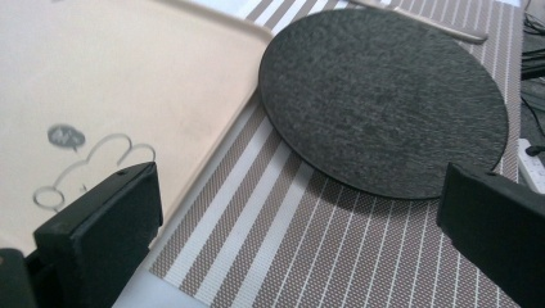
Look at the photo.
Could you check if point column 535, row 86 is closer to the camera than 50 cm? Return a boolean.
false
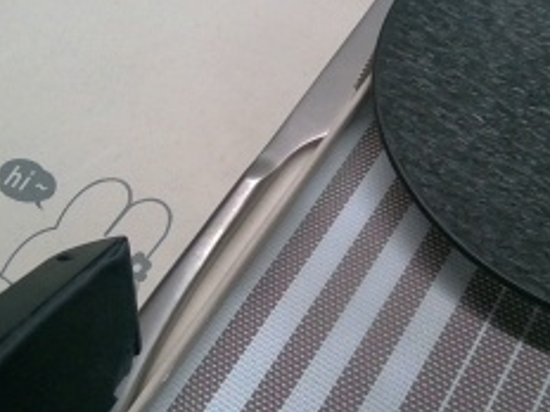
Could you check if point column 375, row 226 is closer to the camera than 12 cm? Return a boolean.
false
